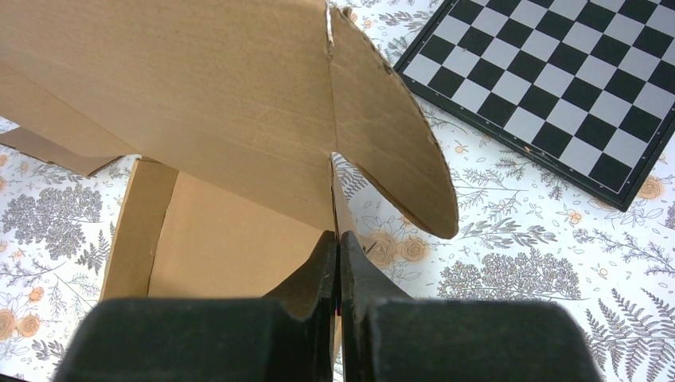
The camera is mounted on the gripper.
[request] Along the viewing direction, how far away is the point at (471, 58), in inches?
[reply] About 17.3 inches
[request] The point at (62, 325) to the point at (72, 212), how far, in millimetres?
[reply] About 150 millimetres
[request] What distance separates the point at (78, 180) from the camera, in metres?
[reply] About 0.488 metres
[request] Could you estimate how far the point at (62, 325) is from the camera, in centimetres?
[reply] About 43.9 centimetres
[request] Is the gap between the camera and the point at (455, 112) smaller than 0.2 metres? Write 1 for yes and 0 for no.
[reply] 0
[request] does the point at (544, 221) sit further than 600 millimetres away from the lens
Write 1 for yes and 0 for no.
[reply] 0
